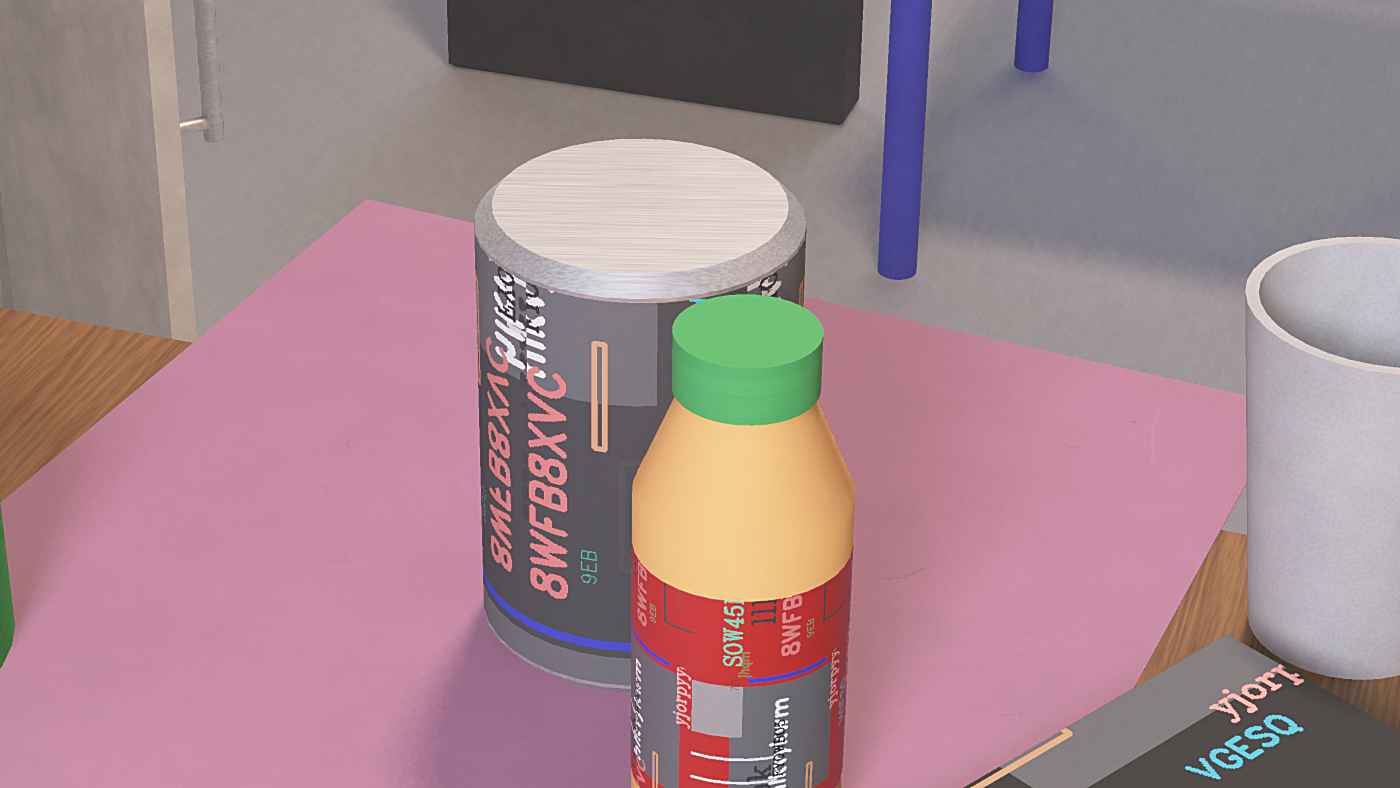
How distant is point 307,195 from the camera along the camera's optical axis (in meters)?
2.262

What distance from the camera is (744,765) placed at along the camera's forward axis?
63.1cm

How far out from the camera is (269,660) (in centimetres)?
71.4

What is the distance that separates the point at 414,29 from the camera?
2.526m

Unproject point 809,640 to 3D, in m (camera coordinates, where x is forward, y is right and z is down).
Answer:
(0.620, 0.022, 0.050)

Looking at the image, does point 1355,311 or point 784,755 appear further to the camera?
point 1355,311

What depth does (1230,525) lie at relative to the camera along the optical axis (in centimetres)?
189.2

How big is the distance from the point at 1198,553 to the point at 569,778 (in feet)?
0.589

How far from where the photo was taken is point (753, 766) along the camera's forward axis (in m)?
0.631

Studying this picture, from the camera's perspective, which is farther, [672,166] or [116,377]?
[116,377]

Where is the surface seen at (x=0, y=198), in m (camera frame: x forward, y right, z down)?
(1.836, -0.421, -0.118)

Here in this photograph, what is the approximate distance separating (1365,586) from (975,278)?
147.4 cm

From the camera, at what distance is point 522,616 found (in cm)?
70.3

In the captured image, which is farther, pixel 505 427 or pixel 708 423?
pixel 505 427

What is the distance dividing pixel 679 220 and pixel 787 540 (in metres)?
0.097

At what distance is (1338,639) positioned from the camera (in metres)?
0.709

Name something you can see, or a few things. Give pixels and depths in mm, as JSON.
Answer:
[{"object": "can", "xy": [598, 367], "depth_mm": 658}]

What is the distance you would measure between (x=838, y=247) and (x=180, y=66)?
23.54 inches
